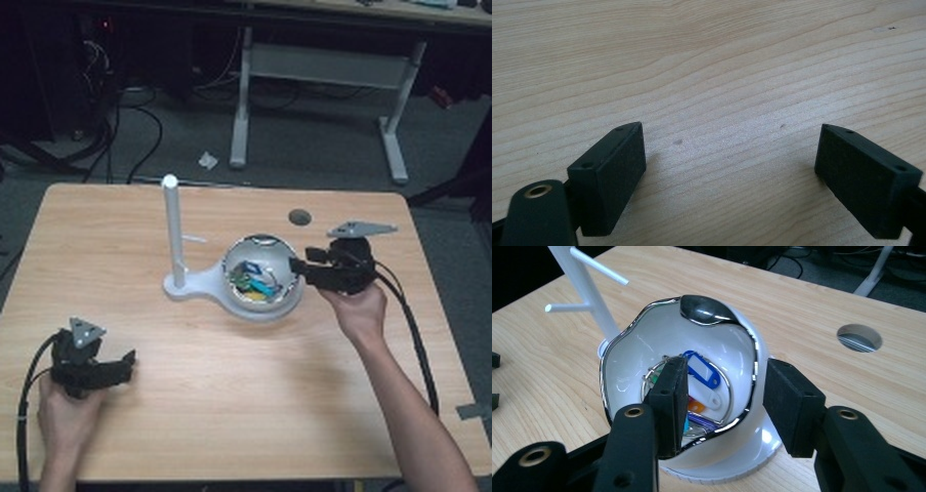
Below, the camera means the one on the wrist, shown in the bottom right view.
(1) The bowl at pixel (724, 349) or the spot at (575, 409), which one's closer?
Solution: The bowl at pixel (724, 349), I think.
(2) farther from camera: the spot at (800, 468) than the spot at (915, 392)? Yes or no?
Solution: No.
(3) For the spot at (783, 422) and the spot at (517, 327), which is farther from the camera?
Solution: Probably the spot at (517, 327).
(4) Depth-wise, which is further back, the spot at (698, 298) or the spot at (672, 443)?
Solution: The spot at (698, 298) sits farther back.
